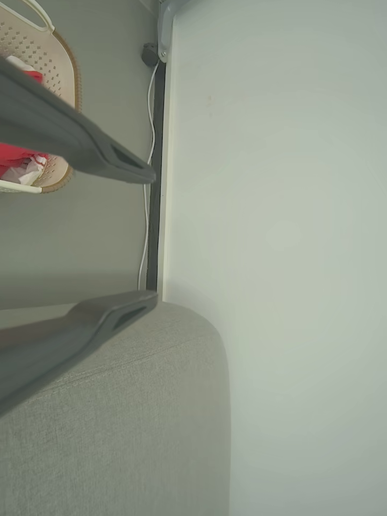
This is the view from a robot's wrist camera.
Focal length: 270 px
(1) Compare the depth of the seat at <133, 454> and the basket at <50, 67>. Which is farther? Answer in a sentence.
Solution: Between the seat at <133, 454> and the basket at <50, 67>, the one lying at greater depth is the basket.
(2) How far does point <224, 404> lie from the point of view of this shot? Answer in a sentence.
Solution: The depth of point <224, 404> is 48.5 cm.
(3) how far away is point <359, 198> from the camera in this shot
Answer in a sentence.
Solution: The scene depth at point <359, 198> is 53.4 cm.
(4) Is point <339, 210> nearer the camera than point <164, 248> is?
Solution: yes
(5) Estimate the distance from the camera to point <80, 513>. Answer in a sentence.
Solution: From the look of it, point <80, 513> is 22.7 cm from the camera.
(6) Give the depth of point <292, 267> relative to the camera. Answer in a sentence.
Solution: Point <292, 267> sits 60.3 cm from the camera.
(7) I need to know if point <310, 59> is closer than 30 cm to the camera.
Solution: no
